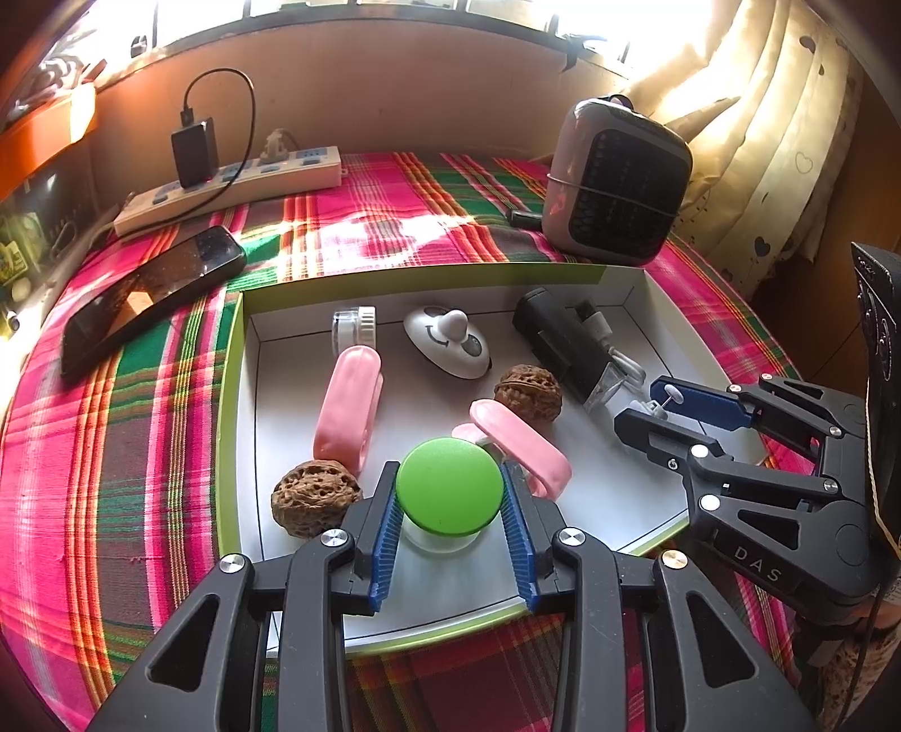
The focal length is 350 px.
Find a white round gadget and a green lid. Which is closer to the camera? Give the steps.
White round gadget: pixel (445, 337), depth ≈ 15.0 cm
Green lid: pixel (449, 483), depth ≈ 10.1 cm
Depths: 10.1 < 15.0
Closer to the camera: green lid
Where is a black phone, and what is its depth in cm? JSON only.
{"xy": [192, 268], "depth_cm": 17.6}
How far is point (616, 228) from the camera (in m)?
0.229
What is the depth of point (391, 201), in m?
0.277
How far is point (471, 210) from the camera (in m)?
0.284
